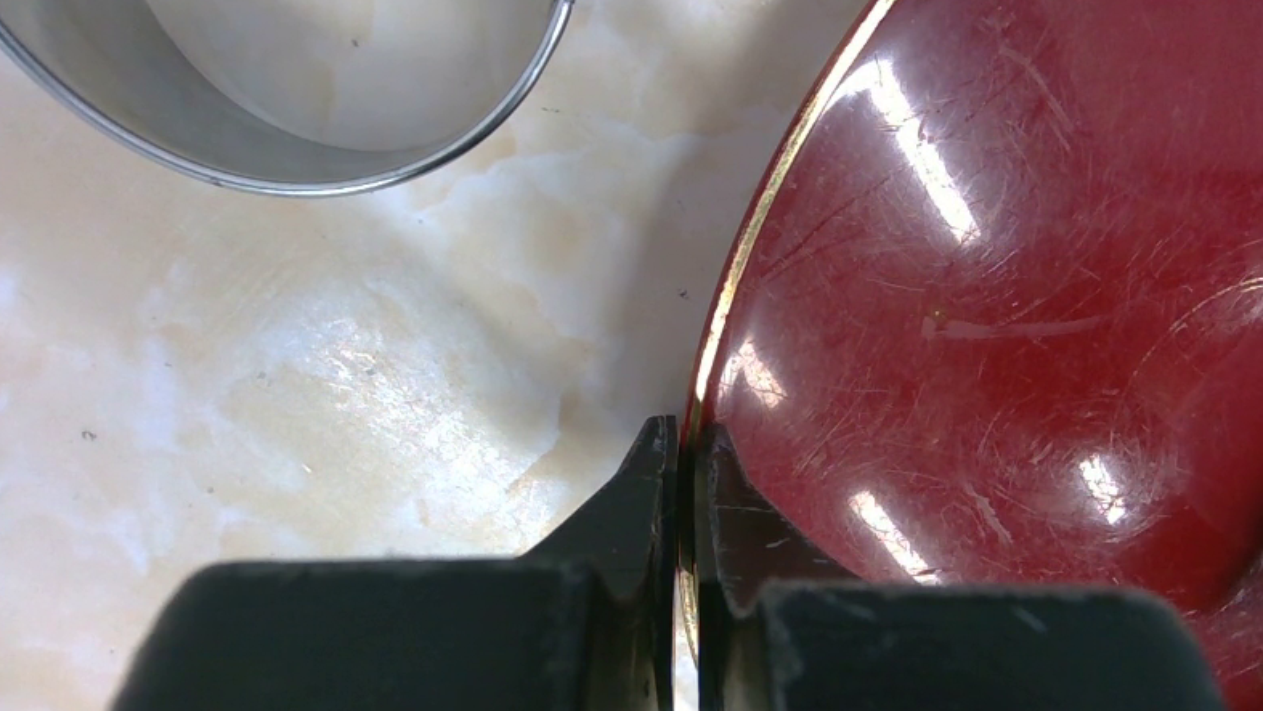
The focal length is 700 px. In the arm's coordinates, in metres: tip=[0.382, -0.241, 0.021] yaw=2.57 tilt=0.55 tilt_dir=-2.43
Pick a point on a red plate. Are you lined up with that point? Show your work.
Red plate: at (1024, 376)
Where the gripper would land: (682, 436)
Offset right in the image: about 0.080 m
Offset up in the image: about 0.009 m
Image right, in the arm's axes = (cos(yaw), sin(yaw)) = (cos(2.57), sin(2.57)) = (-0.841, 0.541)
Image up, in the arm's axes = (-sin(yaw), cos(yaw)) = (-0.541, -0.841)
Move = offset right * image right + offset up * image up = 0.080 * (-0.841, 0.541) + 0.009 * (-0.541, -0.841) = (-0.072, 0.036) m
Target = tip + move = (0.382, -0.241) + (-0.072, 0.036) = (0.310, -0.205) m
Length of the move = sqrt((-0.072)^2 + 0.036^2) = 0.080 m
Lined up (within 0.02 m)? 0.080 >= 0.02, so no
